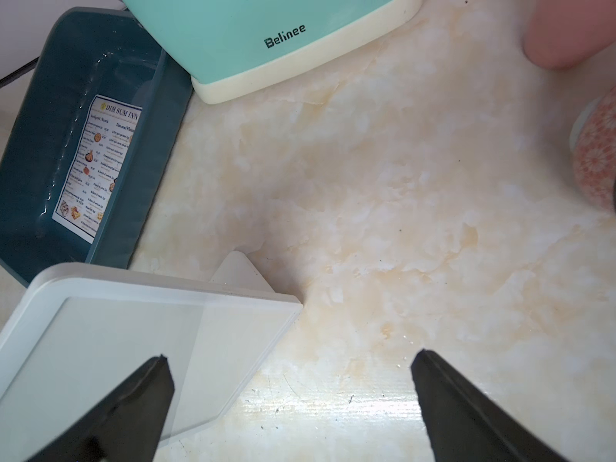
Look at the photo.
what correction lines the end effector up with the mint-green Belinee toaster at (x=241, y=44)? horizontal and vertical 5.6 cm to the left; 12.3 cm up
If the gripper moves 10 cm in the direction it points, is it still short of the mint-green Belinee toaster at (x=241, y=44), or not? yes
